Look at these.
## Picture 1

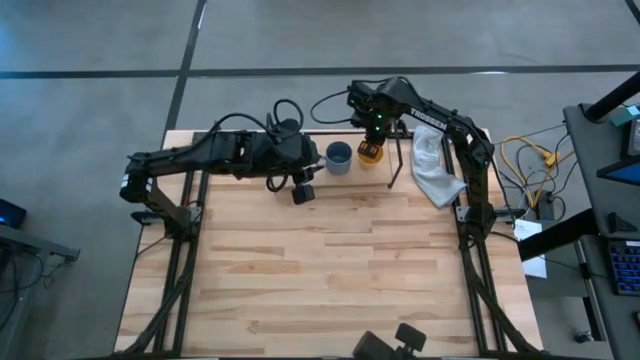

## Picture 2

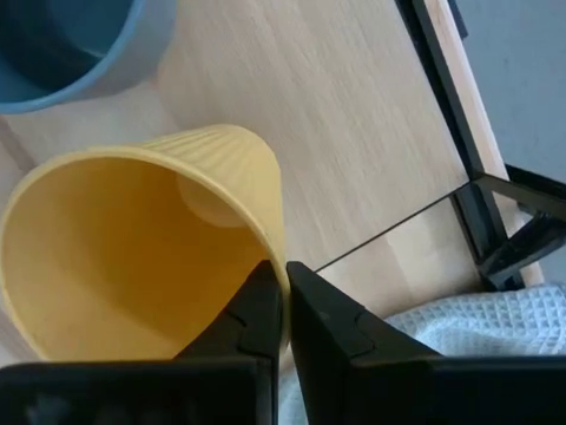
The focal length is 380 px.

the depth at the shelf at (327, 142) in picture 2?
21.2 centimeters.
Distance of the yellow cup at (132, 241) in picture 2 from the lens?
14.8 centimeters.
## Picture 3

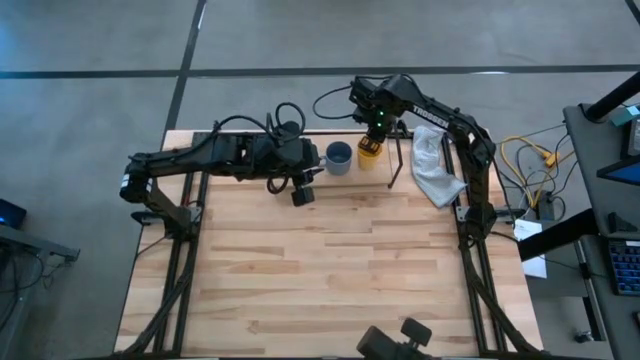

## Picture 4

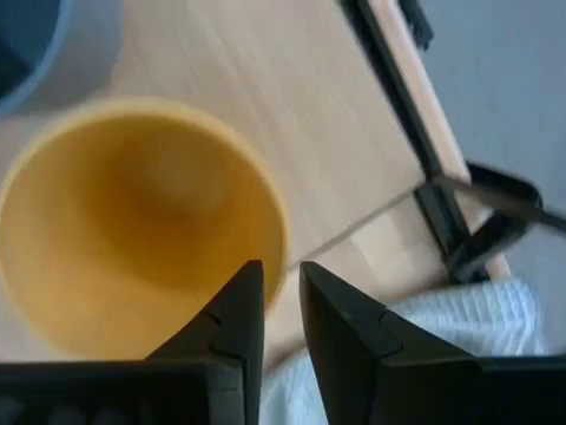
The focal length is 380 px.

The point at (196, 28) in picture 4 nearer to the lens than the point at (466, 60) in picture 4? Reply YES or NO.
YES.
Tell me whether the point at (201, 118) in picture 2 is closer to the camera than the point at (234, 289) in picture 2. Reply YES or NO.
NO.
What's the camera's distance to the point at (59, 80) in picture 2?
17.2 centimeters.
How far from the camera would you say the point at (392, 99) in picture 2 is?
21.0 centimeters.
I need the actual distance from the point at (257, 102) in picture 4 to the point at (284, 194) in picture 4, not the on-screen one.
5.3 centimeters.
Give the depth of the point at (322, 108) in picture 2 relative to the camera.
20.6 centimeters.
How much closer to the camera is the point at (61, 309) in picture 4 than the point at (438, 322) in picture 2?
17.2 centimeters.
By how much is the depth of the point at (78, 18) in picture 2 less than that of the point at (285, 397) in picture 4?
11.4 centimeters.
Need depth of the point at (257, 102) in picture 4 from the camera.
20.4 centimeters.
